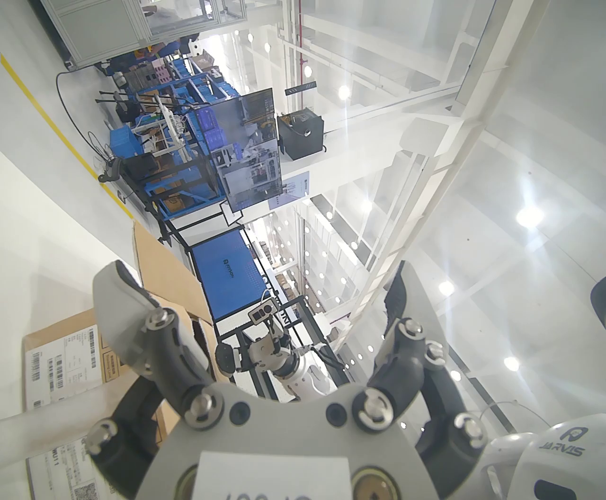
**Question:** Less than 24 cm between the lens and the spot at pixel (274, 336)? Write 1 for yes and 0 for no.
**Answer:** 0

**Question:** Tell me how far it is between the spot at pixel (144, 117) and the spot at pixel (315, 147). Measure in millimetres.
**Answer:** 2679

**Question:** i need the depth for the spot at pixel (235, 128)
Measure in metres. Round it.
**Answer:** 2.39

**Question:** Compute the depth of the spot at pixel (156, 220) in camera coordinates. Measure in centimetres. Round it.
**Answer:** 292

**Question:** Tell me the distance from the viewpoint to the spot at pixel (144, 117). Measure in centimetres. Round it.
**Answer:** 319

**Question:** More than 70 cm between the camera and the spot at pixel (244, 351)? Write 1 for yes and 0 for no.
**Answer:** 0

